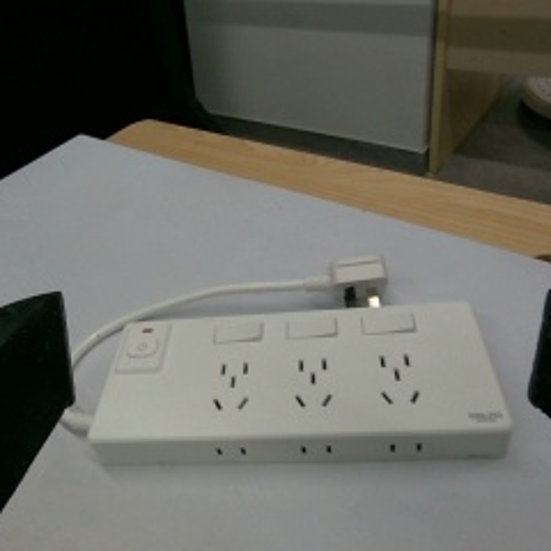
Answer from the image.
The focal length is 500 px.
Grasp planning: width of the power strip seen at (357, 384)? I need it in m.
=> I'd estimate 0.086m.
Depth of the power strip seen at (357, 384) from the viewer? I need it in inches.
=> Around 10.3in.
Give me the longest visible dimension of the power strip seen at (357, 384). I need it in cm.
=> That's around 20.9cm.
